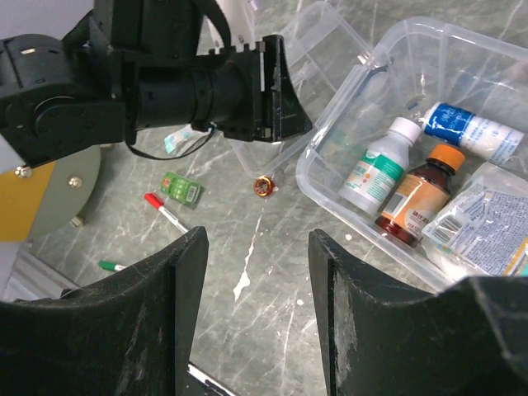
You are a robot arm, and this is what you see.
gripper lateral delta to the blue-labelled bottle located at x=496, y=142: right by 20 cm
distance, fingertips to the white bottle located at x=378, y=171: 20 cm
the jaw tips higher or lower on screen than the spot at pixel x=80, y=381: higher
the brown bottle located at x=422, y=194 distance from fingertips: 20 cm
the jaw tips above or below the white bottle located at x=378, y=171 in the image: below
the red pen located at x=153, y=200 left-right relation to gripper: left
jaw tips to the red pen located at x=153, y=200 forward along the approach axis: 23 cm
